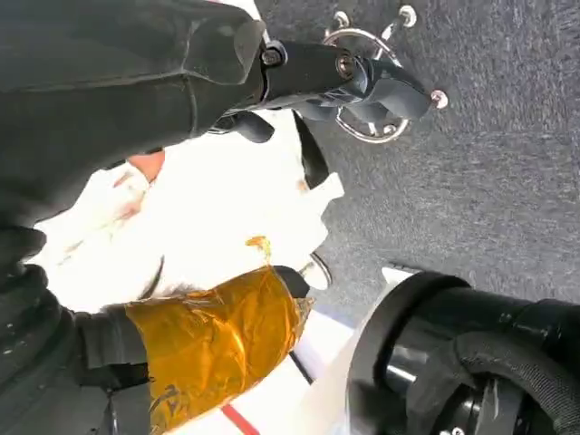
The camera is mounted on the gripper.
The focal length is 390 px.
> For this image, determine the depth of the surface at (341, 21).
722 mm
> Identify whichever of the surface at (522, 52) and the surface at (430, 405) lies farther from the camera.
the surface at (522, 52)
> What is the distance between the camera and the surface at (382, 39)?
675 mm
> What's the depth to the surface at (427, 53)?
629 mm
> Which is nearer to us in this shot, the surface at (435, 31) or the surface at (349, 228)?
the surface at (435, 31)
> Judging from the image, how far is the surface at (430, 405) from the surface at (341, 21)?
730 mm
> how far is the surface at (435, 31) from the surface at (522, 52) in real life
138 mm
